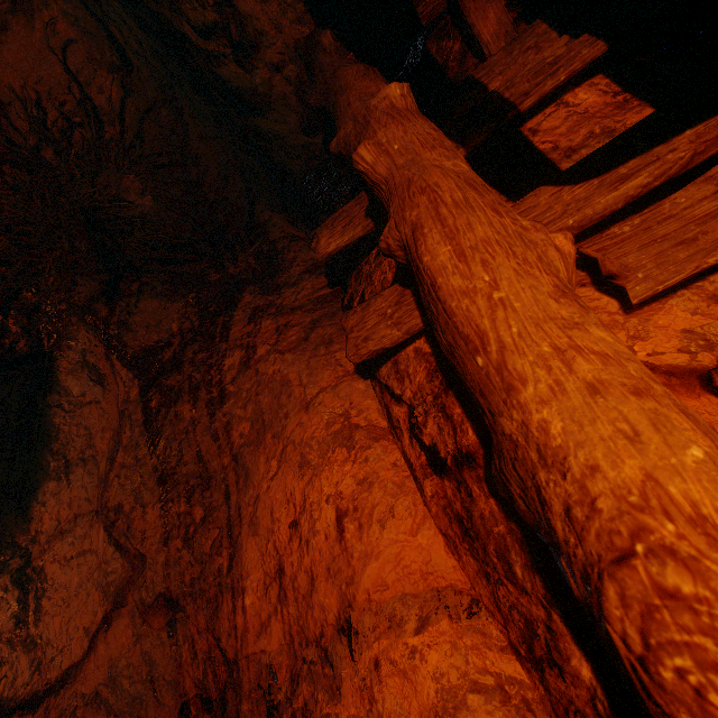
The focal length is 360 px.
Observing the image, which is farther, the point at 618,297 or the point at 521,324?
the point at 618,297

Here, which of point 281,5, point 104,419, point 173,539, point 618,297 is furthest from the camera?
point 104,419

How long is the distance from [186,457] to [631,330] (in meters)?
2.25

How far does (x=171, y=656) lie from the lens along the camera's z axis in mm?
1782

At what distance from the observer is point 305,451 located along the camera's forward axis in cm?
160

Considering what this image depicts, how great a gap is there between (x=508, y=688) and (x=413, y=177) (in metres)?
1.39

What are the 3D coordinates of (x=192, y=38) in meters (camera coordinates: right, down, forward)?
(-1.12, -2.15, 2.41)

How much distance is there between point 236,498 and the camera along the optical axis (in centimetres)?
186

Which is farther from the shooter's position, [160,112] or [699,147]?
[160,112]

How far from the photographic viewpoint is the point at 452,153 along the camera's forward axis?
47.3 inches

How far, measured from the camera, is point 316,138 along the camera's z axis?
9.54 feet

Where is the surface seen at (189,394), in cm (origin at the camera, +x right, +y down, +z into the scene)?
(-111, 23, 234)

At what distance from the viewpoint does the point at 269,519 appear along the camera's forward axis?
63.7 inches

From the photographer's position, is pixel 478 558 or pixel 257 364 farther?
pixel 257 364

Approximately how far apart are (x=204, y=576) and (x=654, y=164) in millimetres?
2460

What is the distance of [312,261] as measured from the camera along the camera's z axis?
270 centimetres

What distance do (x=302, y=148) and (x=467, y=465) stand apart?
2894 mm

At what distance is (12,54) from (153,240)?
3.81 feet

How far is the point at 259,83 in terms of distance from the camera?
8.39 ft

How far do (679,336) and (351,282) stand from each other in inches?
61.1

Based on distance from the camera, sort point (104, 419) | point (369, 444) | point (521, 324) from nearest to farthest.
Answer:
point (521, 324), point (369, 444), point (104, 419)

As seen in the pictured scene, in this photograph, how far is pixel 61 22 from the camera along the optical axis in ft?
6.97

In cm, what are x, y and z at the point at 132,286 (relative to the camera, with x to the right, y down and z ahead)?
(-177, -57, 282)
